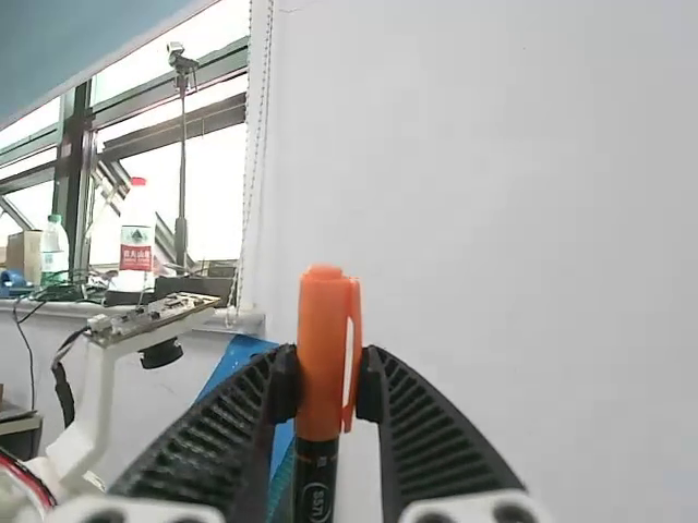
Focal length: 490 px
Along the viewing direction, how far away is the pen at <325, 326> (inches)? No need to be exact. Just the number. 5
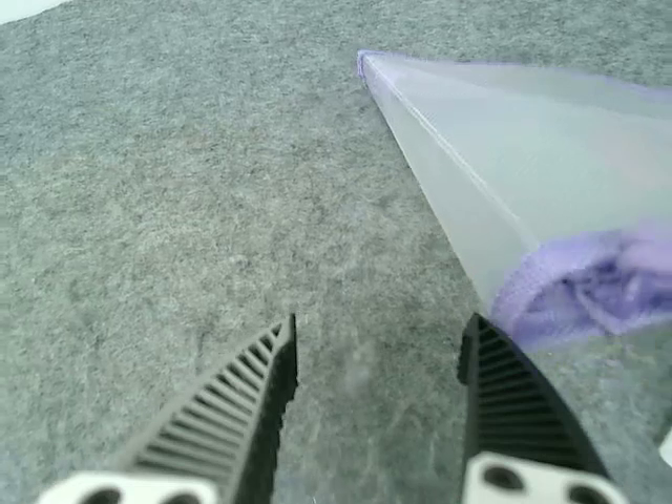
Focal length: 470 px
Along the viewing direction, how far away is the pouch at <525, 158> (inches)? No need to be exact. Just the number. 10
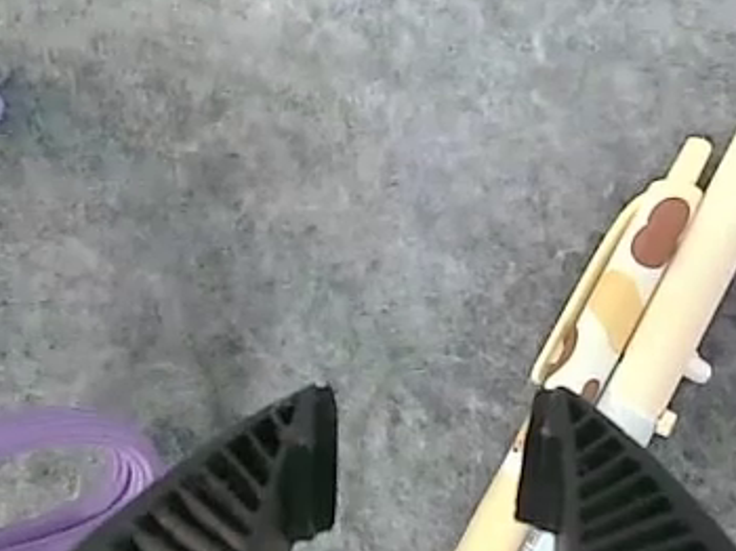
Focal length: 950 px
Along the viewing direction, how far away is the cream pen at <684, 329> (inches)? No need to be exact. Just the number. 7
